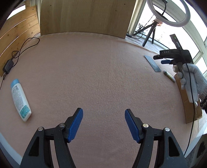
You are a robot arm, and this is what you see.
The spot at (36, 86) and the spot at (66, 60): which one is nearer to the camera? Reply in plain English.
In the depth comparison of the spot at (36, 86) and the spot at (66, 60), the closer one is the spot at (36, 86).
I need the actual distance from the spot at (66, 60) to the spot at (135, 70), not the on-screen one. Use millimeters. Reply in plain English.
The Euclidean distance from the spot at (66, 60) to the spot at (135, 70) measures 245 mm.
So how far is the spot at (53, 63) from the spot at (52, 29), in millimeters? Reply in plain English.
A straight line from the spot at (53, 63) to the spot at (52, 29) would be 360 mm long.
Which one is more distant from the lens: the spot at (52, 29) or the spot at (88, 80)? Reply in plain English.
Of the spot at (52, 29) and the spot at (88, 80), the one sitting further away is the spot at (52, 29).
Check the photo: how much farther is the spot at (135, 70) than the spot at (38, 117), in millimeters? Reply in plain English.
From the viewpoint, the spot at (135, 70) is farther than the spot at (38, 117) by approximately 129 mm.
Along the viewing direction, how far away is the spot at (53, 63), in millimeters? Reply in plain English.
Seen from the camera, the spot at (53, 63) lies at a depth of 232 mm.
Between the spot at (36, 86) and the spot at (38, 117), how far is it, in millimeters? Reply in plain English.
A straight line from the spot at (38, 117) to the spot at (36, 86) would be 96 mm long.
